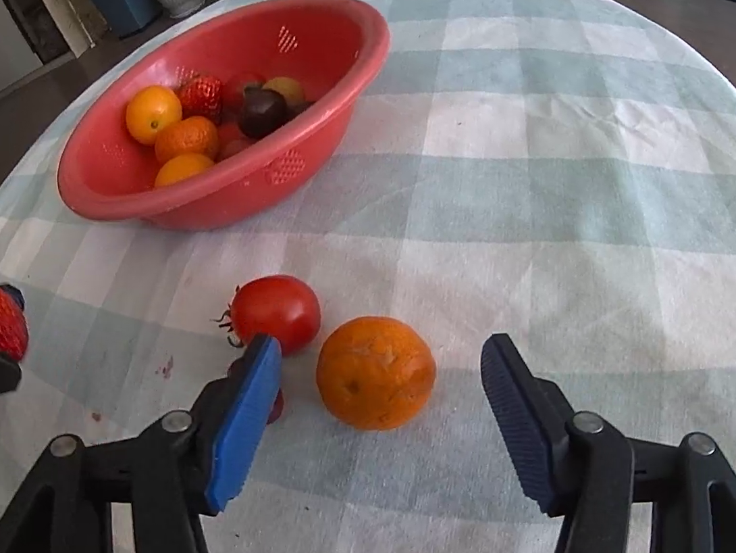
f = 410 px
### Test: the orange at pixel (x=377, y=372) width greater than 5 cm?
nope

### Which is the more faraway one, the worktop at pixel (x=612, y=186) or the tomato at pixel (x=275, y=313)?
the worktop

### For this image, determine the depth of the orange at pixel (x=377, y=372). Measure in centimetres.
11.4 cm

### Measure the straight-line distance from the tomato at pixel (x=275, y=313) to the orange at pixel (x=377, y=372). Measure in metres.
0.044 m

